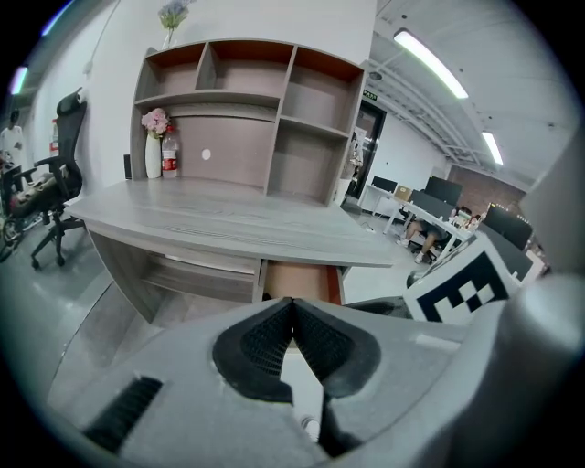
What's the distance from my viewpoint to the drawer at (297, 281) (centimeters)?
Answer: 34.5 centimeters
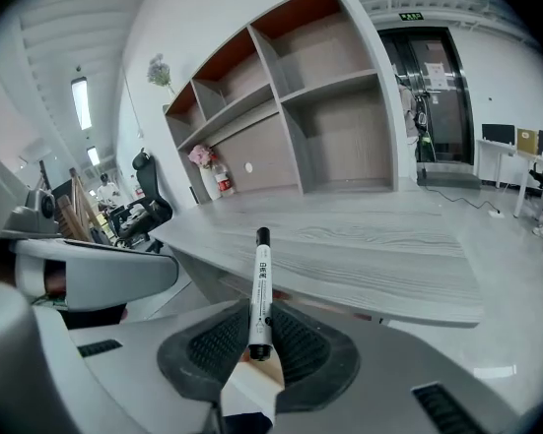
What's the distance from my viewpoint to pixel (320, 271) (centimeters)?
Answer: 16.4 centimeters
